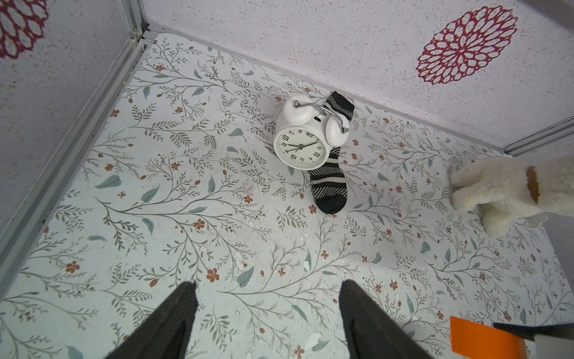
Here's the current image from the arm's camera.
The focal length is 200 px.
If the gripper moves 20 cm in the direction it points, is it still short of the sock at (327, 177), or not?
Yes.
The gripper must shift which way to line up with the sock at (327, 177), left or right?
Right.
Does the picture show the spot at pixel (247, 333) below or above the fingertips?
Below.
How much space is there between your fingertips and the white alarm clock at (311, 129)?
~25.5 cm.
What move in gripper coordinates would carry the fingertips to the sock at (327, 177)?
Right by 11.2 cm, down by 9.7 cm, forward by 30.7 cm.
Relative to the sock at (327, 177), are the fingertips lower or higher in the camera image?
Lower.
